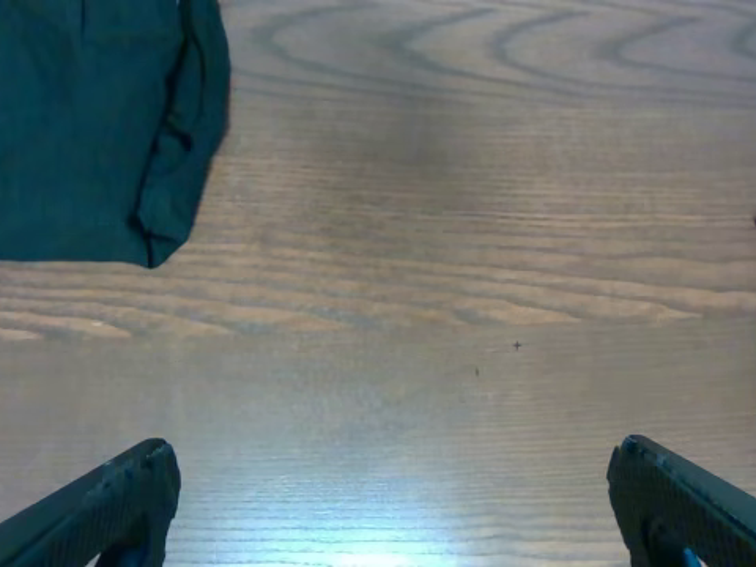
Give the vertical distance between the gripper's pointing direction and the dark garment at (57, 95) in the hand-mounted camera view.
=> up 0.034 meters
How far must the arm move sideways so the gripper is aligned with the dark garment at (57, 95)?
=> left 0.245 meters
How far should I advance the hand so its fingertips are level with the dark garment at (57, 95)?
=> 0.319 meters
